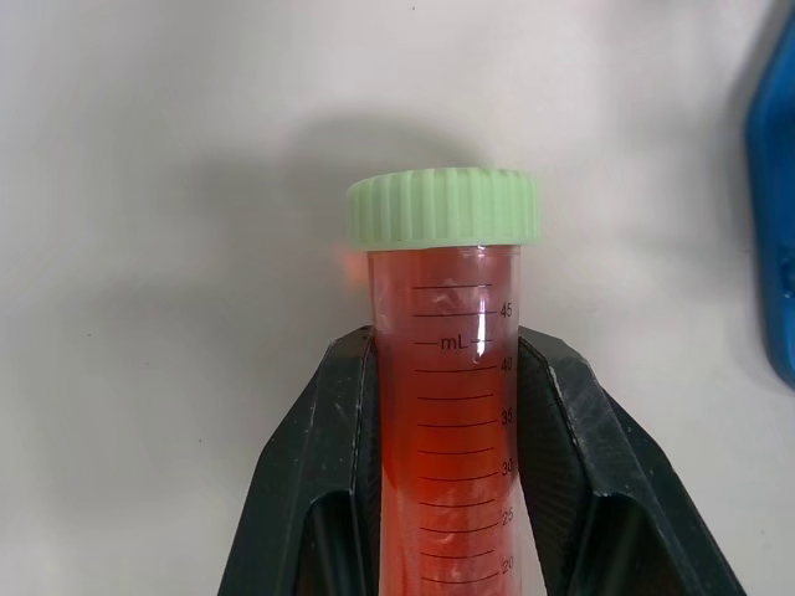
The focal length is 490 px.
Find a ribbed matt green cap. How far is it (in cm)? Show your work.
Position in the image: (413, 210)
Endpoints: (349, 212), (537, 203)
Size in the image = sqrt((537 - 349)^2 + (212 - 203)^2) = 188 px
Physical size ≈ 3.2 cm
Depth = focal length * physical size / size in the image = 490 * 3.2 / 188 = 8.3 cm
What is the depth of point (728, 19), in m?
0.094
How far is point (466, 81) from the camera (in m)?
0.098
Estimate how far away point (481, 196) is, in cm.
7.6
